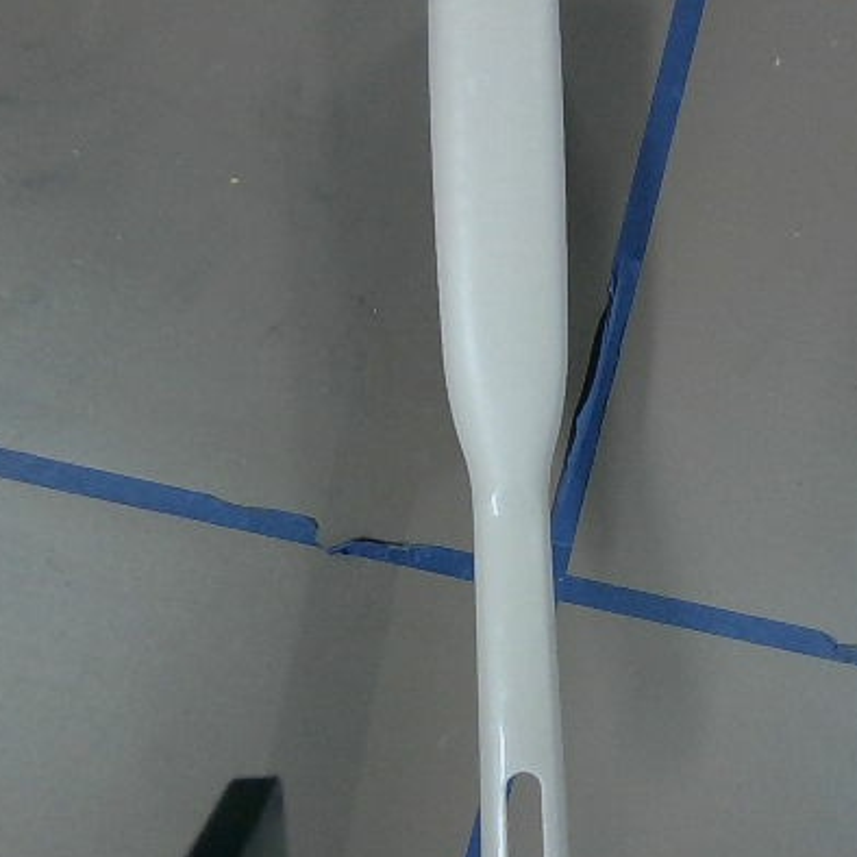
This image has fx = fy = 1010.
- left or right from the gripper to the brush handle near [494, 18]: Left.
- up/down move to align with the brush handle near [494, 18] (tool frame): 6.5 inches up.
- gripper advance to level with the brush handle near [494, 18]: 5.7 inches.
